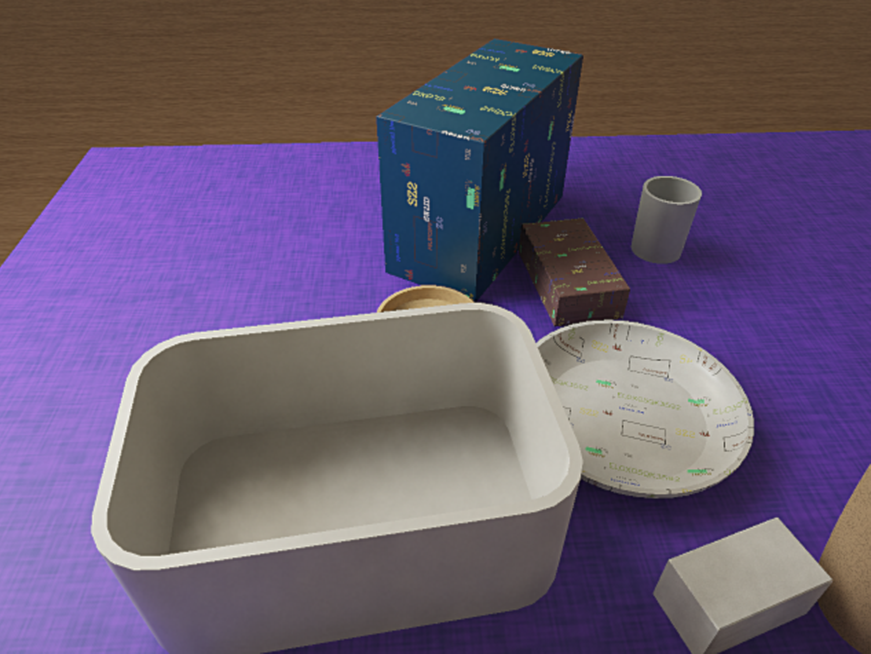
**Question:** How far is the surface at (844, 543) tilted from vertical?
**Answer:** 5 deg

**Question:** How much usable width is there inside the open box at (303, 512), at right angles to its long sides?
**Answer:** 156 mm

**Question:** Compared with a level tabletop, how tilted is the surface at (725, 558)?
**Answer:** 0 deg

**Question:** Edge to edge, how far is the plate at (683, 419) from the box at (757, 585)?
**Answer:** 42 mm

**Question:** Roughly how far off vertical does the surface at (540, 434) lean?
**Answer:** 0 deg

